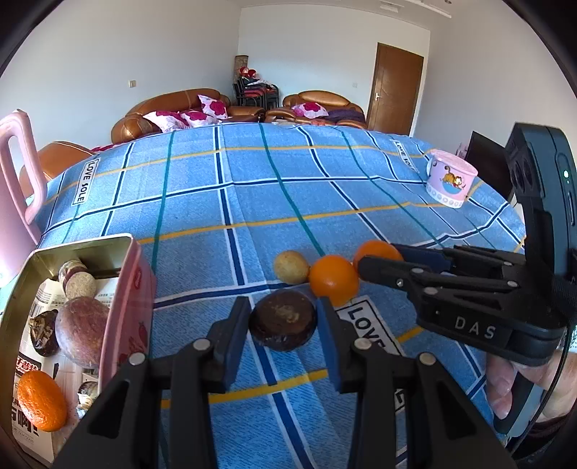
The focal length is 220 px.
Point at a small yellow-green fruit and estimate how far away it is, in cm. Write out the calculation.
Location: (291, 267)
Edges: (273, 267), (309, 267)
Size in pixels = 309 - 273 = 36 px
Physical size ≈ 2.8 cm
Depth = focal length × physical size / size in pixels = 220 × 2.8 / 36 = 17.1 cm
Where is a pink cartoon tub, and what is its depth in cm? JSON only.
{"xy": [450, 179], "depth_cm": 29.0}
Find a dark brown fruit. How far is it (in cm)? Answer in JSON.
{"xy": [283, 321], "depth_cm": 10.9}
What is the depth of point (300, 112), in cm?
284.0
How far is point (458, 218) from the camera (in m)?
0.292
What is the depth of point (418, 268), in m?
0.112
